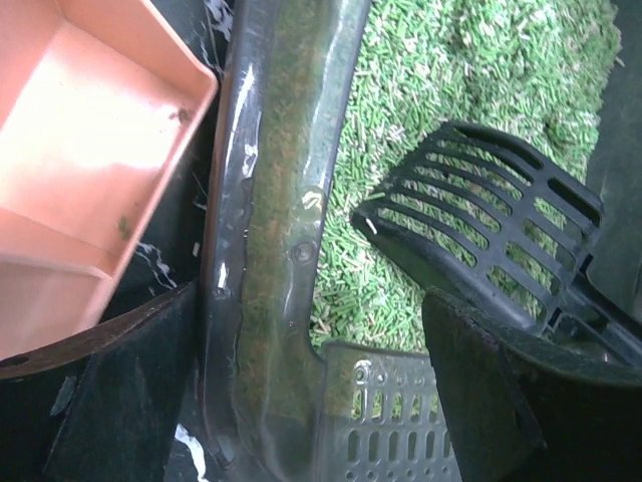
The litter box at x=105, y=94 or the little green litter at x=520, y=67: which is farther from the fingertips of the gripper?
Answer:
the little green litter
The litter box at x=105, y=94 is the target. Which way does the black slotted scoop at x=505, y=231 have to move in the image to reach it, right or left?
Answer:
left
